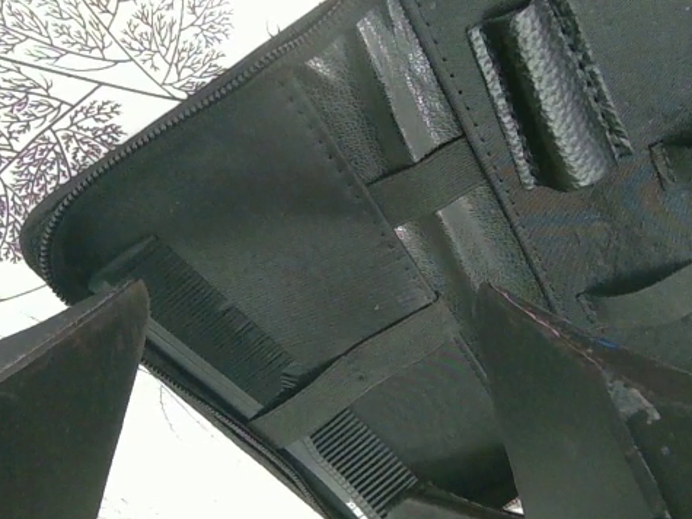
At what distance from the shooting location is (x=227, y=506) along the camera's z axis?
0.235 m

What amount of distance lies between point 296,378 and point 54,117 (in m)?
0.108

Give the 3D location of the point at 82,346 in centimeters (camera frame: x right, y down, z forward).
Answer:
(-5.1, 1.7, 10.8)

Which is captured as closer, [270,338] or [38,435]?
[38,435]

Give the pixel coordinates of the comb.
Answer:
(219,325)

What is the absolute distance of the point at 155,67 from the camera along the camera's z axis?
0.139m

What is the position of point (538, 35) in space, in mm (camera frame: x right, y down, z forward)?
(47, -55, 140)

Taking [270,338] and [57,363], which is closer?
[57,363]

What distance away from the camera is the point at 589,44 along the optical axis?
5.64 inches

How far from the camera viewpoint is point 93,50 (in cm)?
13.3

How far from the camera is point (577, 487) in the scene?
3.83 inches

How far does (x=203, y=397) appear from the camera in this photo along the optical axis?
7.13 inches

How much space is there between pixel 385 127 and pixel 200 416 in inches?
4.80

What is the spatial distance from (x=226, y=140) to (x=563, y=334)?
0.091 metres

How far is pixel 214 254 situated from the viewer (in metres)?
0.158

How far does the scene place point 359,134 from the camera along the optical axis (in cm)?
15.5

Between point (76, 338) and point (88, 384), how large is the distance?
0.036ft

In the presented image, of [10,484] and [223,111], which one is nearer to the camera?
[10,484]
